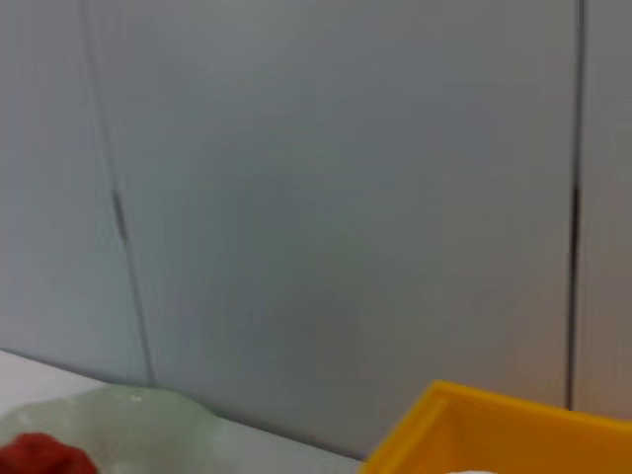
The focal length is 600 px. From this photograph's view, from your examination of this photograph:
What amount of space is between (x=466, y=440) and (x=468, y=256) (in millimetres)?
119

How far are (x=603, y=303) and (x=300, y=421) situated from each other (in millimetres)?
273

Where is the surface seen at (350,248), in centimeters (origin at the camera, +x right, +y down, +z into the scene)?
(2.0, 0.7, 44.1)

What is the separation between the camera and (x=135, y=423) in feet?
1.62

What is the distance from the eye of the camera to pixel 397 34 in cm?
37.7

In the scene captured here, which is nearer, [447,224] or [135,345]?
[447,224]

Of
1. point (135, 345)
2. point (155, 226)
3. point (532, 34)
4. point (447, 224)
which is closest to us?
point (532, 34)

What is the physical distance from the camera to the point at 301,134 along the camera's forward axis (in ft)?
1.42

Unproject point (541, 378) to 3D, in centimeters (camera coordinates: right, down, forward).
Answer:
(14.4, 9.2, 39.6)

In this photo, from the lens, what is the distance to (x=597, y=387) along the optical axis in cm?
37.7

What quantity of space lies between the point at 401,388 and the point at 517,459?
103 mm

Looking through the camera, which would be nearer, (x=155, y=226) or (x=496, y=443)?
(x=496, y=443)

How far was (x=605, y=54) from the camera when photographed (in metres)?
0.32

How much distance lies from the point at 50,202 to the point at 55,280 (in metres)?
0.09

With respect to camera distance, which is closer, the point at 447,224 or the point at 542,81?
the point at 542,81

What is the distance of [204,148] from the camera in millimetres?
484

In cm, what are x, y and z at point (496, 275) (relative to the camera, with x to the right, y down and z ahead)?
(11.3, 2.4, 39.0)

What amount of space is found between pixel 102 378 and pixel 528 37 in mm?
548

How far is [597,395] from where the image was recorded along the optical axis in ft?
1.24

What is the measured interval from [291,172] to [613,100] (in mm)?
218

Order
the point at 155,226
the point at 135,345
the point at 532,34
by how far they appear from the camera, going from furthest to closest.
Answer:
the point at 135,345 → the point at 155,226 → the point at 532,34

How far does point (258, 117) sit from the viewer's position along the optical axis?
17.62 inches

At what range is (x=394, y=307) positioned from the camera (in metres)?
0.44
